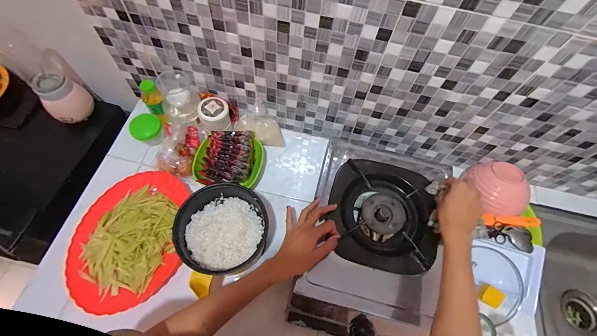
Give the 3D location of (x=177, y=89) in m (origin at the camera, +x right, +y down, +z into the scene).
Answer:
(-0.290, -0.187, 0.687)

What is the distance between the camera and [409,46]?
49.3 cm

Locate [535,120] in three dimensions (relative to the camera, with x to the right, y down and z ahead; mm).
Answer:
(470, -94, 570)

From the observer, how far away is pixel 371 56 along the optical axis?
0.53 metres

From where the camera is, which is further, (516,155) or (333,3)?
(516,155)

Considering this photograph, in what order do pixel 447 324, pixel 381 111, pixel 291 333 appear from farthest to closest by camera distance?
pixel 381 111, pixel 291 333, pixel 447 324

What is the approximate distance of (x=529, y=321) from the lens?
1.938 feet

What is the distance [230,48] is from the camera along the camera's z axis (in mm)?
579

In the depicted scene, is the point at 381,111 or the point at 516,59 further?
the point at 381,111

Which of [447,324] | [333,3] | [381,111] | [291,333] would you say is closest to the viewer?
[447,324]

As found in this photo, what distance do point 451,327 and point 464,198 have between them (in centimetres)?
21.3

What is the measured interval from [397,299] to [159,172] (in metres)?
0.58

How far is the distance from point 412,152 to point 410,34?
348mm

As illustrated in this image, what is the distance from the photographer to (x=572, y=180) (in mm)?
706

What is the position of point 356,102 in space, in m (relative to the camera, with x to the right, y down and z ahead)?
(0.129, -0.145, 0.636)

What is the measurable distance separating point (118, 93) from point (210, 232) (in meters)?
0.78

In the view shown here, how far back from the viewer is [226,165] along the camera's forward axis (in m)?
0.65

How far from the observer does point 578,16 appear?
397 millimetres

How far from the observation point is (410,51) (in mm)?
502

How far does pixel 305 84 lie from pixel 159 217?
0.42 meters

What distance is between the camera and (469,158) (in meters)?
0.72

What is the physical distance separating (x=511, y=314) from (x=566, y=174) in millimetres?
363

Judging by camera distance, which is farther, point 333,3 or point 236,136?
point 236,136
